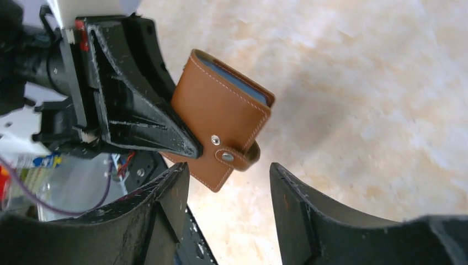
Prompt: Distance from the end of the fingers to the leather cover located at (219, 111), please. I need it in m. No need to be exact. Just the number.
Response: 0.05

